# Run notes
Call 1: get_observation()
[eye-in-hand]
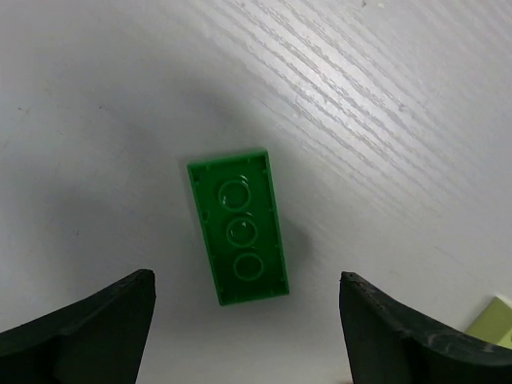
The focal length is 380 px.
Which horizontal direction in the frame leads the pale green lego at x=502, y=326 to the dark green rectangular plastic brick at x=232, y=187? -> left
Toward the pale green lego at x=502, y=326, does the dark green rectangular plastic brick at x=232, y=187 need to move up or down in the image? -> down
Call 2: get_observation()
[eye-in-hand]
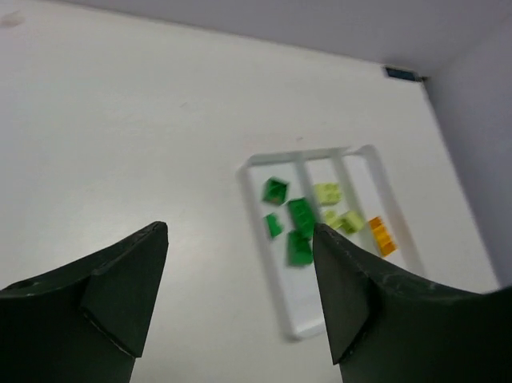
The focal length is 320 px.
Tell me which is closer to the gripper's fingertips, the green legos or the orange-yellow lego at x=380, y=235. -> green legos
